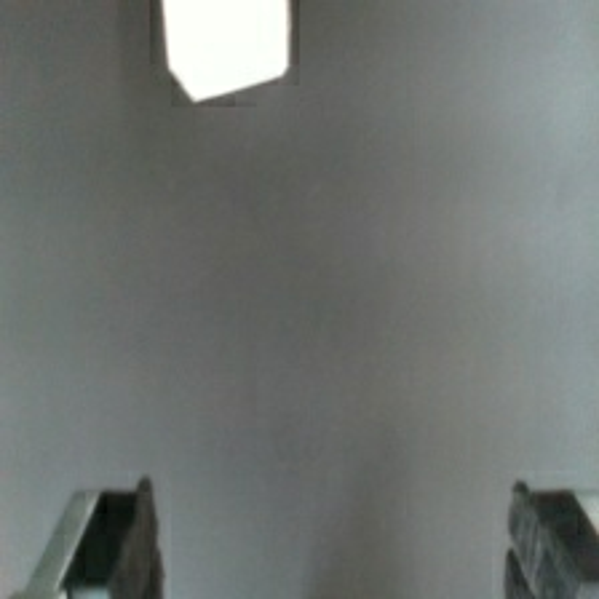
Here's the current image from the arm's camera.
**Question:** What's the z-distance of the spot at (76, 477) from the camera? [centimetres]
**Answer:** 14.9 cm

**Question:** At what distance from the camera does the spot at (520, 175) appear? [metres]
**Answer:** 0.149 m

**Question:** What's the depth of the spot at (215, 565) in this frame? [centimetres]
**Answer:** 15.3 cm

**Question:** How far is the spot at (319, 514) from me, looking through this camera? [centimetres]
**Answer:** 15.3 cm

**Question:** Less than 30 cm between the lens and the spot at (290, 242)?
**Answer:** Yes

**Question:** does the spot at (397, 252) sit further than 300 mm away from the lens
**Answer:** No

